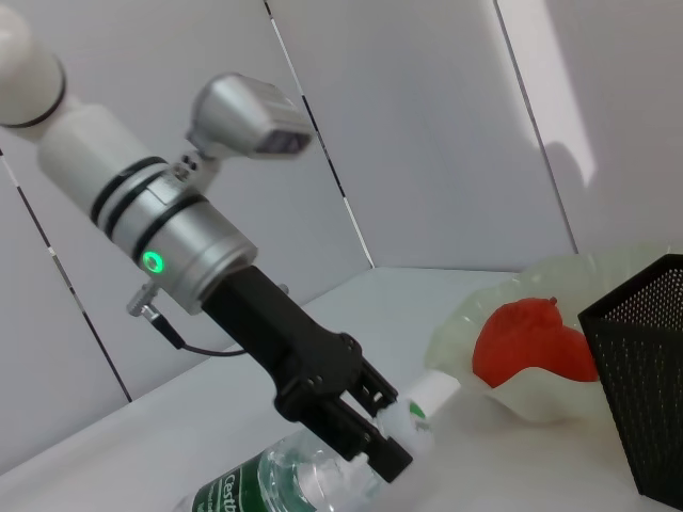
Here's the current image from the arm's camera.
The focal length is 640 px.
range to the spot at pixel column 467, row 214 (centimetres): 77.8
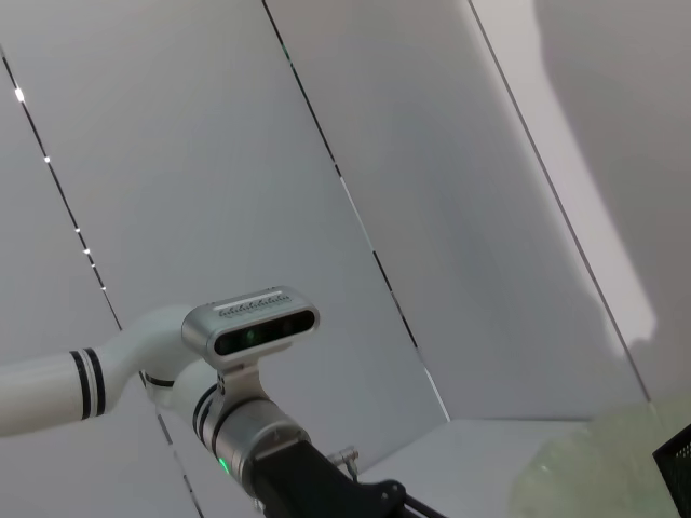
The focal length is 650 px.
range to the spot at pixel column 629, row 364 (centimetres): 71.7
